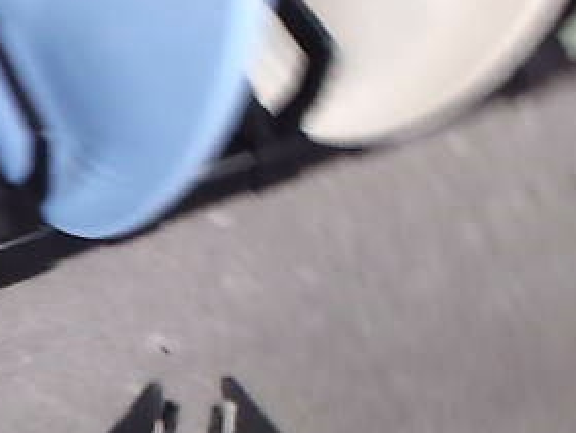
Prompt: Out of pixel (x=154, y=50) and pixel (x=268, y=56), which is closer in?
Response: pixel (x=154, y=50)

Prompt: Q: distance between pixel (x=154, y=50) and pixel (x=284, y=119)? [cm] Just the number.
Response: 9.1

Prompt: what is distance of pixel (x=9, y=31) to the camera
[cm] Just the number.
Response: 40.0

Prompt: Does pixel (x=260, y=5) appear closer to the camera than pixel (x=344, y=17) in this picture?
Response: Yes.

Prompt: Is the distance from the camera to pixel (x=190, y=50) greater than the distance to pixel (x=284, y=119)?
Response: No.

